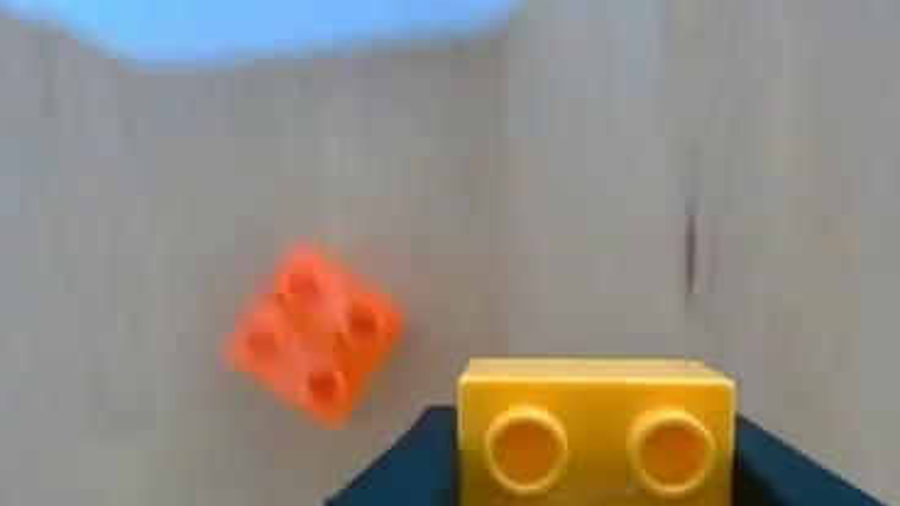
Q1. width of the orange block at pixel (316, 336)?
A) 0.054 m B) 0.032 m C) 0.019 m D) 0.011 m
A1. B

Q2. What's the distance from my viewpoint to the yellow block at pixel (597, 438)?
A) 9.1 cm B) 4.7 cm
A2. A

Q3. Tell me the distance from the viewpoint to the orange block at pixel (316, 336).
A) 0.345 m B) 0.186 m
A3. B

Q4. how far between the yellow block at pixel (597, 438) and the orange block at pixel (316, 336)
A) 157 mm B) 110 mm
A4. B

